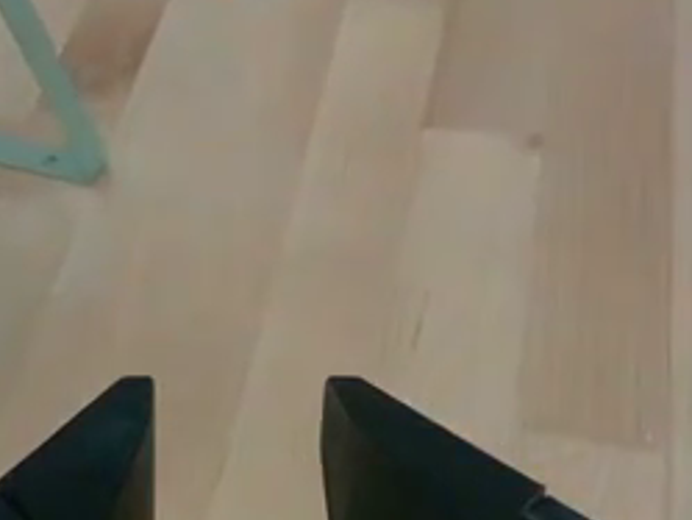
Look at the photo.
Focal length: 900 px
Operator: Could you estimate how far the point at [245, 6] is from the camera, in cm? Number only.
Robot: 45.2
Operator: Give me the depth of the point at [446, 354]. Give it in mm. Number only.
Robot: 338
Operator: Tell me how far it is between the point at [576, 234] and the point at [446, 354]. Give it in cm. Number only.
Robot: 7.0
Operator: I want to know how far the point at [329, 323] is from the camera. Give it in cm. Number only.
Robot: 34.8
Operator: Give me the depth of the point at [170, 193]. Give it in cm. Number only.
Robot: 39.0
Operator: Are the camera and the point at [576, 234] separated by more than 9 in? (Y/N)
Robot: Y
